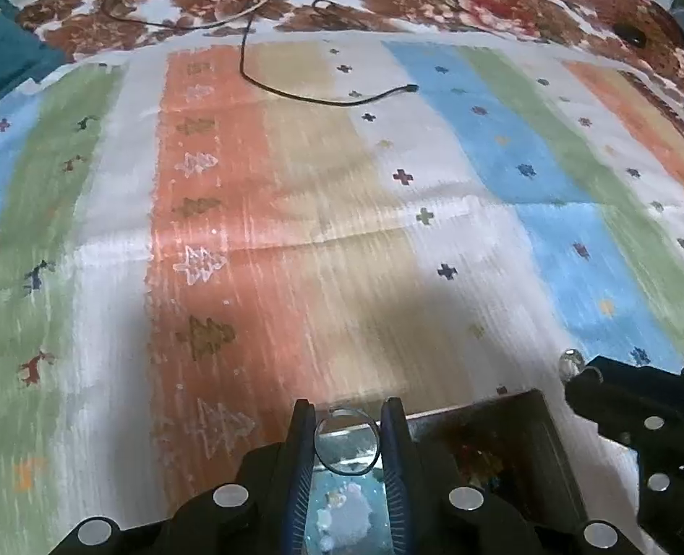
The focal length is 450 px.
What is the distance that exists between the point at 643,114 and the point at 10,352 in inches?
35.64

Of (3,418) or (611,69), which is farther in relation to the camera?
(611,69)

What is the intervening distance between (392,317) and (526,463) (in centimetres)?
13.8

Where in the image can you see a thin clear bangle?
(347, 435)

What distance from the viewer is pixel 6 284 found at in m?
0.296

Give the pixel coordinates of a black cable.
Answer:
(339,103)

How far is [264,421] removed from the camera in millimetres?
254

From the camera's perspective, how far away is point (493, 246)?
35.9 cm

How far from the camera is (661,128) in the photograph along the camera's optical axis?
583 mm

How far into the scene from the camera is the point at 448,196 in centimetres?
39.3

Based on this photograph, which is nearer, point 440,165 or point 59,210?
point 59,210

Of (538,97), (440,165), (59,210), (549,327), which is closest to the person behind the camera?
(549,327)

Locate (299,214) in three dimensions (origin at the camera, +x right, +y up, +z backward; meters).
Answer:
(-0.035, 0.053, -0.367)

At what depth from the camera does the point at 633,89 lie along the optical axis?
2.187 feet

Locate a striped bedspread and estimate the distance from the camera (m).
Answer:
(267, 191), 0.382 m

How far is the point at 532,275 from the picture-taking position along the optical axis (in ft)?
1.128

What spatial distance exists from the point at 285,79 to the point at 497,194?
0.291 meters

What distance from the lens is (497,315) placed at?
1.046 feet

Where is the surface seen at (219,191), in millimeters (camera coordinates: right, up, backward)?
(-108, 76, -378)

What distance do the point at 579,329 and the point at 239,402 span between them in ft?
0.856

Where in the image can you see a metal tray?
[528,408]
